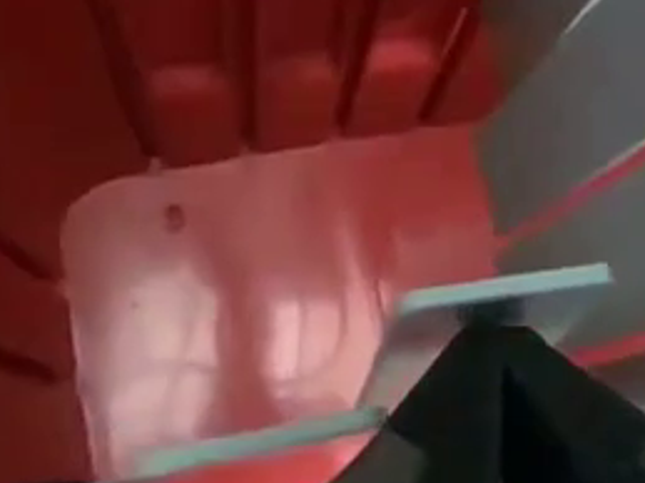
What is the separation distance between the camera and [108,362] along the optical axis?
262mm

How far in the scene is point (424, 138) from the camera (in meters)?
0.29

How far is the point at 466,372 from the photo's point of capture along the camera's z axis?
0.09 m

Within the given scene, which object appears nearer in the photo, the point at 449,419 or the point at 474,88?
the point at 449,419

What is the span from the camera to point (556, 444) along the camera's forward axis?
0.07 meters

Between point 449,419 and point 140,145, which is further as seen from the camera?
point 140,145

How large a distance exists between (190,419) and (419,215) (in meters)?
0.10

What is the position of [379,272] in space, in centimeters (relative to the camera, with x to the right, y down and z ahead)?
(2.0, 1.0, 27.4)

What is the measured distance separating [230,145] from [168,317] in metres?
0.06

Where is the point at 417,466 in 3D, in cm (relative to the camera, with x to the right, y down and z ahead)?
(0.8, 1.9, 6.7)

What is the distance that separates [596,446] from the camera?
0.07 m

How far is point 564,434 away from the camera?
0.236 feet

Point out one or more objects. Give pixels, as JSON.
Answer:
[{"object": "grey divider", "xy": [509, 287]}]

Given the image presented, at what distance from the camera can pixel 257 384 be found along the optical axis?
262 millimetres

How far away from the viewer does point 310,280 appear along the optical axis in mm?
272

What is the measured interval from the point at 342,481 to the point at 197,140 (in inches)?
8.26

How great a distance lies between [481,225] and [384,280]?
0.129 feet
